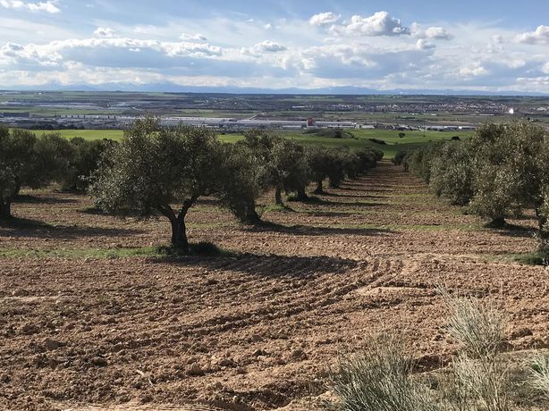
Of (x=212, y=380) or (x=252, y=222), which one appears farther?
(x=252, y=222)

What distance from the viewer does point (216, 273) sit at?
20.9 m

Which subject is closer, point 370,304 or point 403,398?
point 403,398

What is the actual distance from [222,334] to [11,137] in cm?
3158

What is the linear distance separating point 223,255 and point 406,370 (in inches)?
785

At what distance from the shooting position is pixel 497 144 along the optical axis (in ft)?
105

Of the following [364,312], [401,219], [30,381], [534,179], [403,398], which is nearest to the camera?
[403,398]

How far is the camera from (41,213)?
4054 cm

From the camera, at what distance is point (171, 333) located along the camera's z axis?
1368 cm

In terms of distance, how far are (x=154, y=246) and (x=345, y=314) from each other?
568 inches

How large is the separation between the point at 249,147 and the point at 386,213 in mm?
13902

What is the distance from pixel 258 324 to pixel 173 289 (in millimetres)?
5115

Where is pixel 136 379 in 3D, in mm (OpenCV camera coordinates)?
(-3077, 3880, 10992)

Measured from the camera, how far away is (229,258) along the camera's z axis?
2414cm

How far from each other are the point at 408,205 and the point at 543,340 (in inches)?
1492

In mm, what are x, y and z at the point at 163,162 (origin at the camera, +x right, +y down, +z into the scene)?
(-5686, -2208, 25509)

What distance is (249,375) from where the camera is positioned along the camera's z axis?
11.1 metres

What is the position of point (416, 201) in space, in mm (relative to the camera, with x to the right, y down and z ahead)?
(15596, -429, 54194)

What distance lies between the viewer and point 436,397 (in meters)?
5.35

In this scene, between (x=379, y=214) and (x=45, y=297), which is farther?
(x=379, y=214)

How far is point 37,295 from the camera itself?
17527 millimetres

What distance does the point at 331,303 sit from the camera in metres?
16.8

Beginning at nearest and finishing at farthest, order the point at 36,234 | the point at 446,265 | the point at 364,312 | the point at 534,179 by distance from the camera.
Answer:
the point at 364,312, the point at 446,265, the point at 534,179, the point at 36,234
